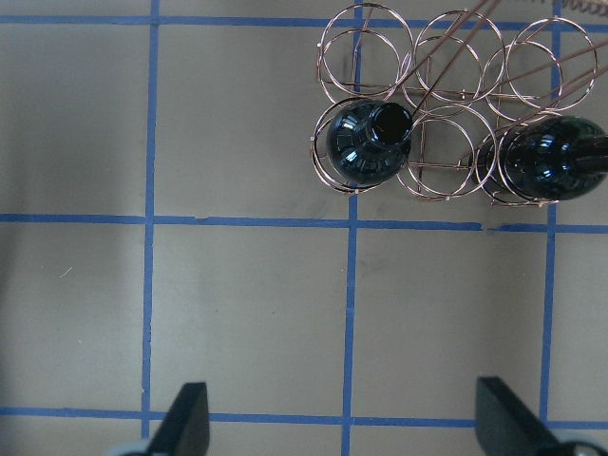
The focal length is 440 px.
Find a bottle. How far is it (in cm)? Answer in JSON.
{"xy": [370, 132], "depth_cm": 27.4}
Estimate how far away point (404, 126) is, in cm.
27.1
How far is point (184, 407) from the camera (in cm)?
12.6
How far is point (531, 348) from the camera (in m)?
0.53
